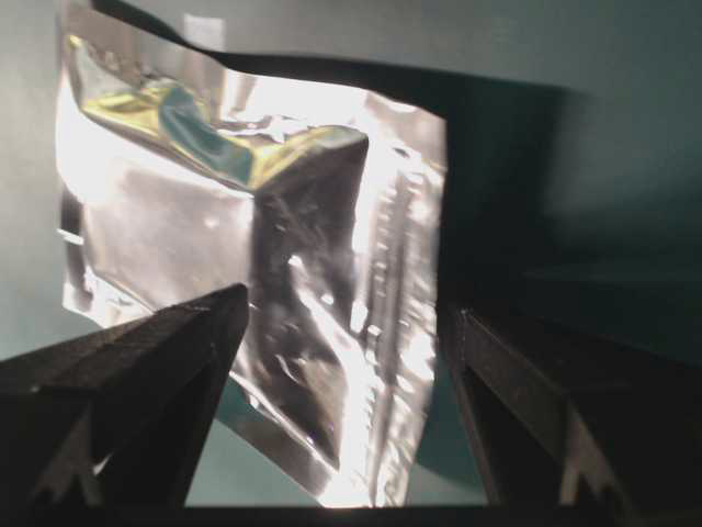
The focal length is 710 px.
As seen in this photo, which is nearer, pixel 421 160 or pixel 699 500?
pixel 699 500

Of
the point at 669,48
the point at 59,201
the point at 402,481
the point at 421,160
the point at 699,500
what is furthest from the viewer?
the point at 59,201

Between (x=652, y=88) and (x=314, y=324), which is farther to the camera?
(x=314, y=324)

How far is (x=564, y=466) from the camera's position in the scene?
86 mm

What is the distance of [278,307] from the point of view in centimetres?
18.8

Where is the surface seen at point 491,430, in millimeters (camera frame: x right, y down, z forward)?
(25, 27, 124)

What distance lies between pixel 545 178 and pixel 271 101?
7.3cm

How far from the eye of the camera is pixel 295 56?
0.176 metres

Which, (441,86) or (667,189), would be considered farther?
(441,86)

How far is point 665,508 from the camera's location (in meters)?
0.074

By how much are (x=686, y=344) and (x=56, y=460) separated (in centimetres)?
10.5

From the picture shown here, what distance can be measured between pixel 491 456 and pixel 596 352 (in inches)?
1.19

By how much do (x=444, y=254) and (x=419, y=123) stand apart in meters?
0.032

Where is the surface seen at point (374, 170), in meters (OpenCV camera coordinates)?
(0.006, -0.022, 0.154)

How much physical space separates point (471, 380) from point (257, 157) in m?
0.082

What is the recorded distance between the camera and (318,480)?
0.665 feet

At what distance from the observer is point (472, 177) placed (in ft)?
0.490

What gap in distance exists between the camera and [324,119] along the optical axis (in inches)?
6.37

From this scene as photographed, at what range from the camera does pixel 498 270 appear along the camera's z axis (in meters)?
0.152

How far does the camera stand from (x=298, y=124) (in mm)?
169

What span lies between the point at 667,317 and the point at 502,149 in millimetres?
44

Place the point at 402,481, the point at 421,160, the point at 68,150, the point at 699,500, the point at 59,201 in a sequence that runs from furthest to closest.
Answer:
the point at 59,201, the point at 68,150, the point at 402,481, the point at 421,160, the point at 699,500

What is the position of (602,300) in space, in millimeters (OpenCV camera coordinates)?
(49, 5, 137)
